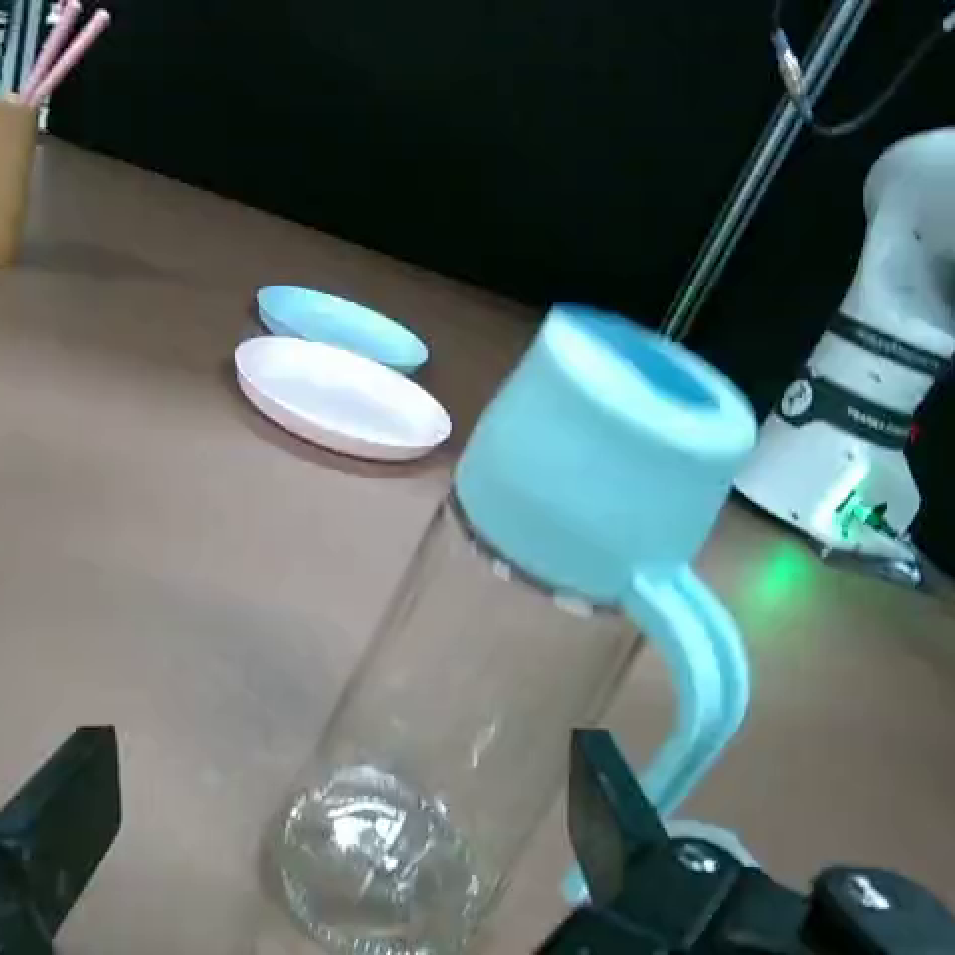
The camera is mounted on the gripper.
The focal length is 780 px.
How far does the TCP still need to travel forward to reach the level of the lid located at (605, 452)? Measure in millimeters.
Something like 27 mm.
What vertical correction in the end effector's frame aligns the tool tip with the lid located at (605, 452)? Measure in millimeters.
You'd move 56 mm up.
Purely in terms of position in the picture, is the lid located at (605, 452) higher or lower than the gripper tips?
The lid located at (605, 452) is higher in the picture.
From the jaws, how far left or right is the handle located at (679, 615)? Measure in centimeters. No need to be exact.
8 cm to the right, more or less.
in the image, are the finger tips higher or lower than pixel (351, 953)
The finger tips are higher in the image.
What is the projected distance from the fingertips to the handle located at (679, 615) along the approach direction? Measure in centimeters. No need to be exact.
3 cm or so.
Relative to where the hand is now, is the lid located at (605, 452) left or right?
The answer is right.
